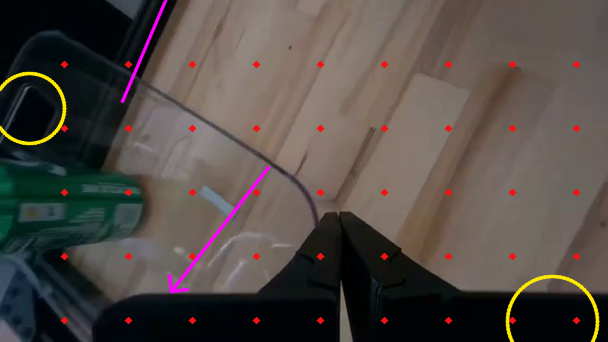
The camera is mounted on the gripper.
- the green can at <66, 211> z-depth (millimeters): 223
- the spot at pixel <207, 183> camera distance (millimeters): 279
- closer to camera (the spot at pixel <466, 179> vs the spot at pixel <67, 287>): spot at pixel <466, 179>
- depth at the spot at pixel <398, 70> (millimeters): 237
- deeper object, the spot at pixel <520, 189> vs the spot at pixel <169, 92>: spot at pixel <169, 92>
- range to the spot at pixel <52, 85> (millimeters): 314
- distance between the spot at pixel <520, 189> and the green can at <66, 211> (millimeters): 319
